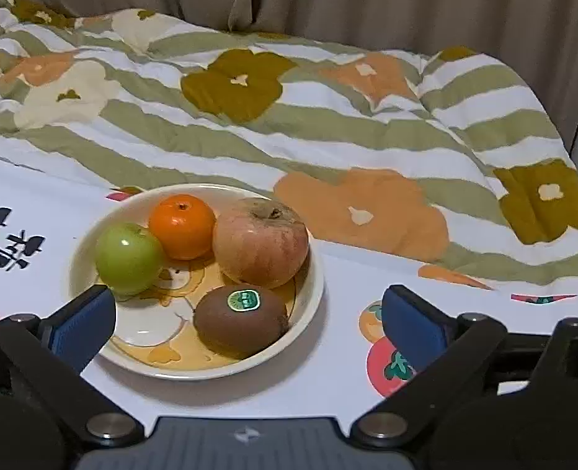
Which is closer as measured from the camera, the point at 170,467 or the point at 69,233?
the point at 170,467

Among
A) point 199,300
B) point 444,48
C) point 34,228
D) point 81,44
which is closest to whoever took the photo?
point 199,300

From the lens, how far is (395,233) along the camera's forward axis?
689mm

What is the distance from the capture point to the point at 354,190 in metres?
0.77

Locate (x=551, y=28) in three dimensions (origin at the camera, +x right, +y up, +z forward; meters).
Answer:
(0.788, 0.570, 1.097)

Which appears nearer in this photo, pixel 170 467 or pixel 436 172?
pixel 170 467

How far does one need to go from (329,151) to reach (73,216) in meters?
0.51

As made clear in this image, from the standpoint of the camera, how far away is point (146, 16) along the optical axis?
4.076 ft

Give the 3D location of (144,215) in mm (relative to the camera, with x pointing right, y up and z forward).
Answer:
(-128, 17, 400)

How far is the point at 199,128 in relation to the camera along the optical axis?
34.87 inches

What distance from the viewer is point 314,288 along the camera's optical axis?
0.34m

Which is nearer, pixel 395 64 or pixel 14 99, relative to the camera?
pixel 14 99

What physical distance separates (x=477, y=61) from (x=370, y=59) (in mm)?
284

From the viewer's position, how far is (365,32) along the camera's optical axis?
1.28m

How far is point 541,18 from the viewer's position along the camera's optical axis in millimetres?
1090

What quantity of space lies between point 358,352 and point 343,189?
46.2cm

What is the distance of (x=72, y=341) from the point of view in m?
0.10

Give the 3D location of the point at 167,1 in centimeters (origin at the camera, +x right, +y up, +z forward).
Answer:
(-37.7, 73.6, 129.8)

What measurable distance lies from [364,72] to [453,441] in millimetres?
1110

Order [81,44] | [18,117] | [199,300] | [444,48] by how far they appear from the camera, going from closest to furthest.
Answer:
[199,300] < [18,117] < [444,48] < [81,44]

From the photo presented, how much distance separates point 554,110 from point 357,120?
0.80 meters

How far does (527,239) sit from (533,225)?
43 millimetres

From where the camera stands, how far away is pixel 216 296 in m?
0.32
